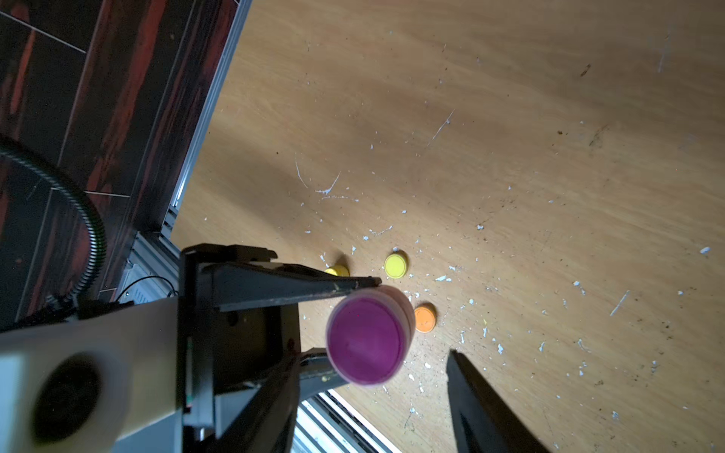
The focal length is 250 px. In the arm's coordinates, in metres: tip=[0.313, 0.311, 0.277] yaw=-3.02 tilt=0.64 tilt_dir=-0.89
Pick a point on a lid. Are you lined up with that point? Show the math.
Lid: at (366, 339)
Spot straight below the gripper: (368, 368)
Error right in the image ≈ 0.000 m
Error up in the image ≈ 0.011 m
Image right, in the arm's axes = (cos(yaw), sin(yaw)) = (cos(-3.02), sin(-3.02)) = (-0.993, -0.121)
Image up, in the arm's axes = (-sin(yaw), cos(yaw)) = (0.121, -0.993)
Move = error right × image right + error up × image up = 0.000 × (-0.993, -0.121) + 0.011 × (0.121, -0.993) = (0.001, -0.011) m
New position = tip + move = (0.313, 0.311) + (0.001, -0.011) = (0.314, 0.300) m
Length of the move = √(0.001² + (-0.011)²) = 0.011 m
Lined up (within 0.02 m)? 0.011 < 0.02, so yes
